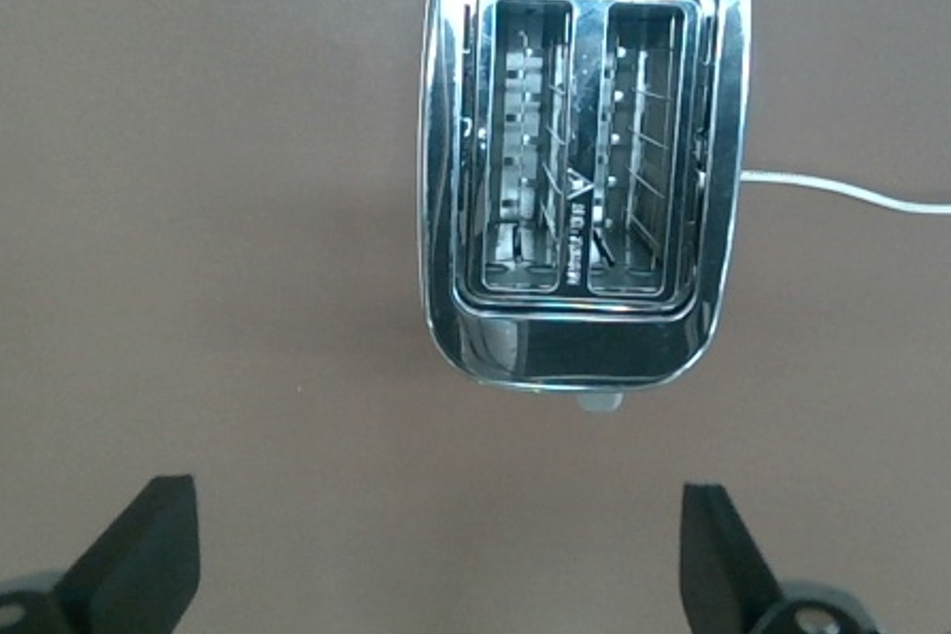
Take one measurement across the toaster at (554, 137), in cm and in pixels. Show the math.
Real size ≈ 15.5 cm
Edge pixels: (422, 131), (743, 147)
Apparent size = √((743 - 422)² + (147 - 131)²) = 321 px
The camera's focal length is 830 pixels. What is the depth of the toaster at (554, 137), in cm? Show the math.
Depth = focal length × real size / apparent size = 830 × 15.5 / 321 = 40.1 cm
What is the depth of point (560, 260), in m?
0.414
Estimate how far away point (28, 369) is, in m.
0.598
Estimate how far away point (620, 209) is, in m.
0.460
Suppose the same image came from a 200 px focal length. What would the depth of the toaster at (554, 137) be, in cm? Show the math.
Depth = focal length × real size / apparent size = 200 × 15.5 / 321 = 9.7 cm
